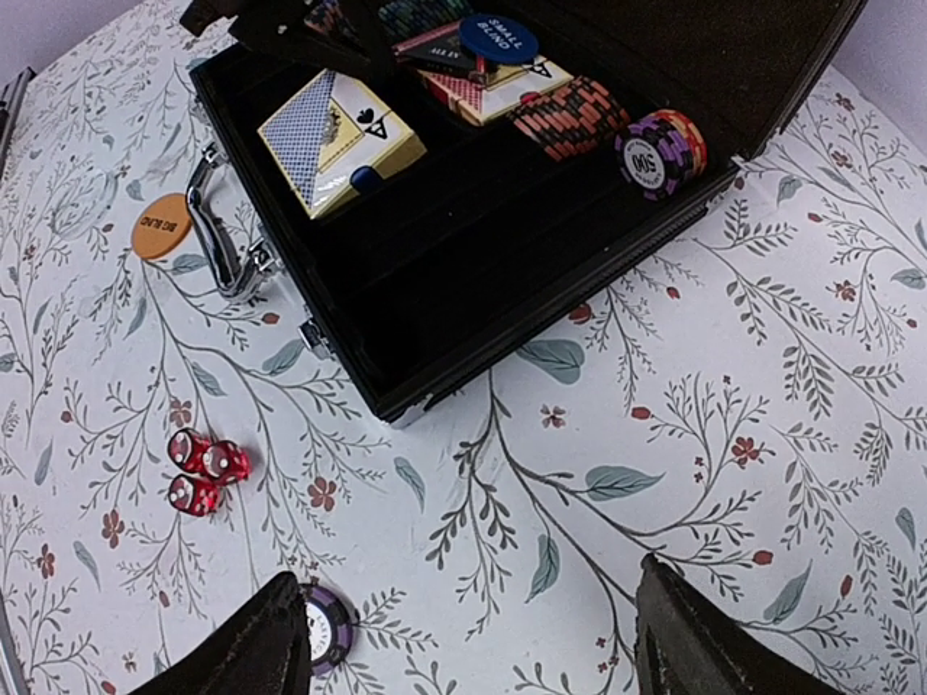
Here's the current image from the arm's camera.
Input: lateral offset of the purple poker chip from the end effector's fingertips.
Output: Left by 56 mm.
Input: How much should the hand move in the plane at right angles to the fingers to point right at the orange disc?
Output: Left by 188 mm / up by 43 mm.
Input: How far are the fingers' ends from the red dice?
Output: About 150 mm.
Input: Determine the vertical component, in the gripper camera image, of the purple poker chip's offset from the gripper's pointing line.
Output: Down by 86 mm.
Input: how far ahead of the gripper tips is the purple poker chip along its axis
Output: About 43 mm.
